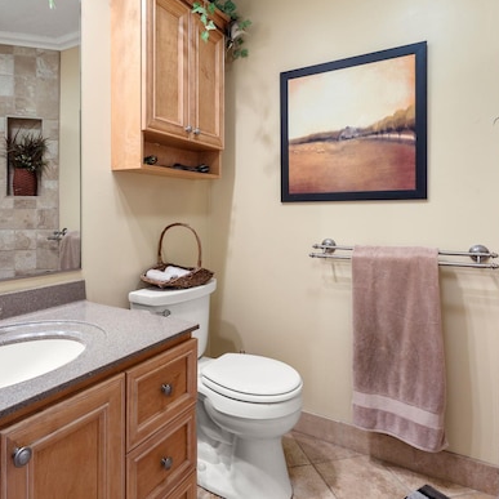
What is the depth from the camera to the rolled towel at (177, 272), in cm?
178.6
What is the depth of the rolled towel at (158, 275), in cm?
174.3
